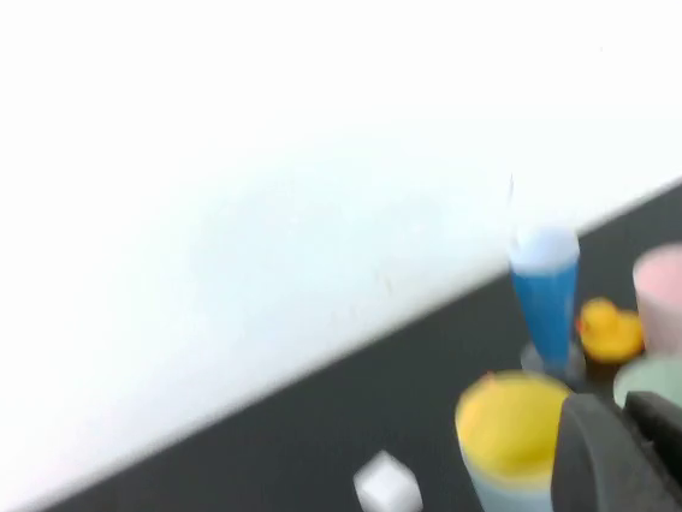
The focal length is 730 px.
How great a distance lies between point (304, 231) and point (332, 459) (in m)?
0.195

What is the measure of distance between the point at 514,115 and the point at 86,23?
38.3cm

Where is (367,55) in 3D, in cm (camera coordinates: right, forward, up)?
(2.1, 58.4, 15.9)

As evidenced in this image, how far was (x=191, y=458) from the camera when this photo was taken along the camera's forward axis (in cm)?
64.5

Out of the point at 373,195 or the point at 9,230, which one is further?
the point at 373,195

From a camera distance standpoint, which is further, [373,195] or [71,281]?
[373,195]

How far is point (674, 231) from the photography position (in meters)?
0.755

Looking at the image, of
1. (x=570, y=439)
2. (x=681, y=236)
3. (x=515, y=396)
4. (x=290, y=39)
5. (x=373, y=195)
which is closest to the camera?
(x=570, y=439)

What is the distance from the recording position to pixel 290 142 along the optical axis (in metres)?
0.589

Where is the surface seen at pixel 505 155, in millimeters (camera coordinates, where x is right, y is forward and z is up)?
(157, 700, 96)

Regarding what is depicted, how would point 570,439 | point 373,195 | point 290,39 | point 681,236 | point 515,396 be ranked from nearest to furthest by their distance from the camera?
point 570,439, point 515,396, point 290,39, point 373,195, point 681,236

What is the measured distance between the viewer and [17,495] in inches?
24.95

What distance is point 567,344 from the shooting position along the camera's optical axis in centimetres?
60.7

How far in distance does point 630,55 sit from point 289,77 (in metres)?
0.355

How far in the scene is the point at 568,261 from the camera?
0.537 m

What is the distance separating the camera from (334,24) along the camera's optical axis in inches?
22.01

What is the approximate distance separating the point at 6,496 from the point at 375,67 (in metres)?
0.479

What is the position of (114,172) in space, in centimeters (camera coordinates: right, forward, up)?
(-16.5, 53.6, 6.1)

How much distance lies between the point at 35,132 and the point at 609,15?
0.503 metres

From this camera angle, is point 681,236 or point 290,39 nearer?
point 290,39

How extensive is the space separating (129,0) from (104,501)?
40.7cm

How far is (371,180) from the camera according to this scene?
2.110 feet

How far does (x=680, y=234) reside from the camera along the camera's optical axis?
29.46 inches
